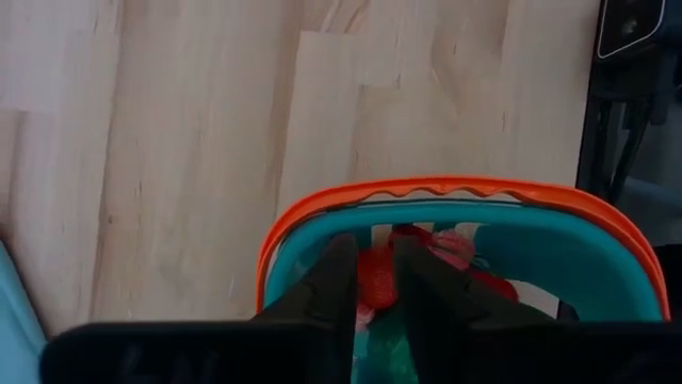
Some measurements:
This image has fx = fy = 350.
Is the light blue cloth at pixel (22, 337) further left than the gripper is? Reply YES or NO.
YES

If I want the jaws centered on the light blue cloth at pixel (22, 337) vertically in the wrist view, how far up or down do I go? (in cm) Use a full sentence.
From the hand camera's perspective, the light blue cloth at pixel (22, 337) is offset from the gripper centerline by 13.1 centimeters down.

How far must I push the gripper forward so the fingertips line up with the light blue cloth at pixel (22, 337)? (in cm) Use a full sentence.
The approach depth from the fingertips to the light blue cloth at pixel (22, 337) is about 10.6 centimeters.

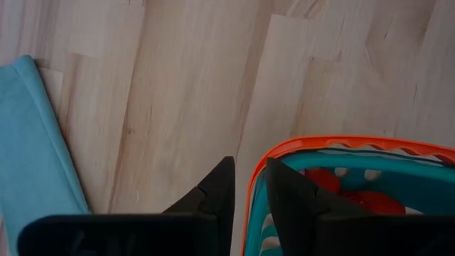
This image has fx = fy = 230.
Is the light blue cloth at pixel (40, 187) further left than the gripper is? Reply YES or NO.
YES

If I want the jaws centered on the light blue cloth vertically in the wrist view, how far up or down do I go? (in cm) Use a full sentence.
From the hand camera's perspective, the light blue cloth is offset from the gripper centerline by 10.7 centimeters down.

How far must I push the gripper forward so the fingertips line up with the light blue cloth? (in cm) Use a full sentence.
The approach depth from the fingertips to the light blue cloth is about 14.3 centimeters.

